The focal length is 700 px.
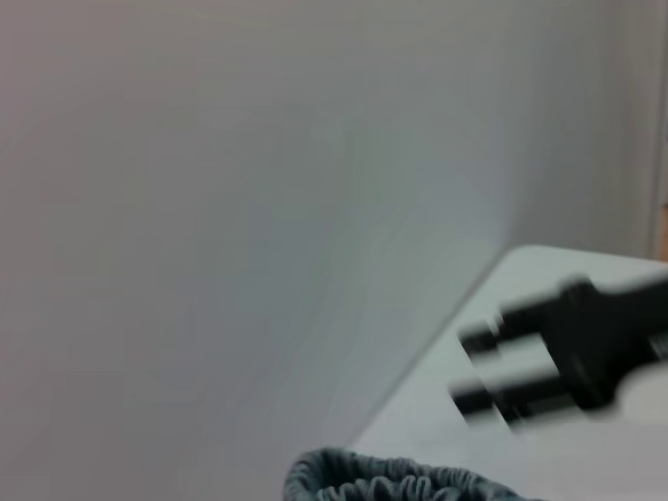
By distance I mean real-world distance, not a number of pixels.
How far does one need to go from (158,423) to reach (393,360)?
0.852 feet

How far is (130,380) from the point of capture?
361mm

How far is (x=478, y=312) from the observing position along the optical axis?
0.693 meters

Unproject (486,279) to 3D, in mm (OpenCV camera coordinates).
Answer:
(161, 30, 736)

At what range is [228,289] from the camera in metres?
0.404

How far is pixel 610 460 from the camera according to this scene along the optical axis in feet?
1.715

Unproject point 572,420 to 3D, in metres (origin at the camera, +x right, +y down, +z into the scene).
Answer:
(0.191, 0.137, 0.562)

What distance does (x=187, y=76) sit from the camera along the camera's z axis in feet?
1.162

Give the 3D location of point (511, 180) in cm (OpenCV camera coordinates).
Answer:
(18.4, -7.2, 72.4)

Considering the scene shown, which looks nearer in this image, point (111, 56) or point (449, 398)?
point (111, 56)

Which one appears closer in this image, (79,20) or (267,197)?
(79,20)

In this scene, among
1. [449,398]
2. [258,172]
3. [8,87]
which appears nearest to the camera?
[8,87]

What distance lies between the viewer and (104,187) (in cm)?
32.7

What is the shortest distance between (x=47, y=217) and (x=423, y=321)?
393mm

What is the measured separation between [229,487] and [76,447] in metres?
0.134

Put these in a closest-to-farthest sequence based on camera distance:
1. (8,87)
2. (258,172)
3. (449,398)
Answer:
1. (8,87)
2. (258,172)
3. (449,398)

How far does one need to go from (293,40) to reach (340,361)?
240 mm

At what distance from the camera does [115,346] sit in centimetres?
34.8

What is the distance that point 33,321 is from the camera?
0.307m

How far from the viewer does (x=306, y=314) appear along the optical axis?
48.2cm

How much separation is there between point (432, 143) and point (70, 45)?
0.342 m

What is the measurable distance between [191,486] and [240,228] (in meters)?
0.159

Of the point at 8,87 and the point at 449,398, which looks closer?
the point at 8,87
